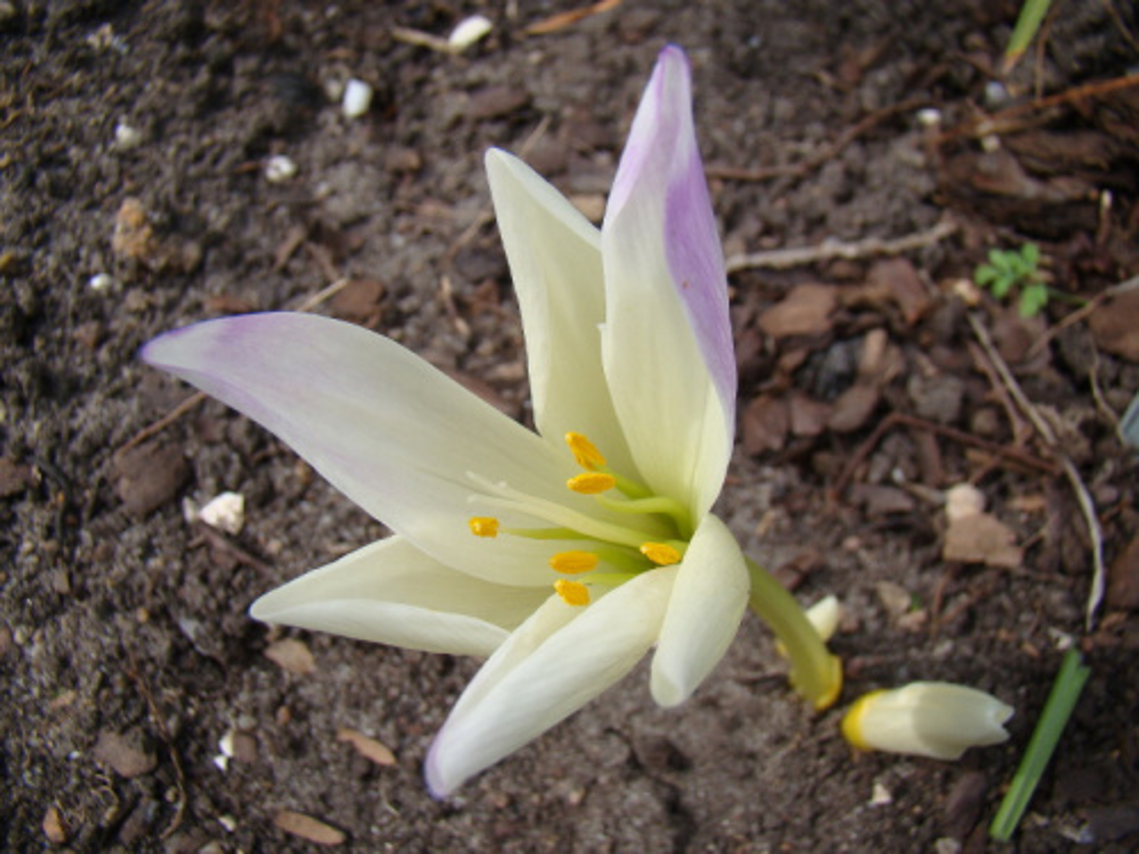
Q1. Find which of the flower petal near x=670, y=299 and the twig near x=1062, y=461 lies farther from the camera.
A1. The twig is farther.

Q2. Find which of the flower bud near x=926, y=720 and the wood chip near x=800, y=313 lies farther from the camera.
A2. The wood chip is farther.

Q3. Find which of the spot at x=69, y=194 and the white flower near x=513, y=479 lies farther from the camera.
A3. The spot at x=69, y=194 is farther.

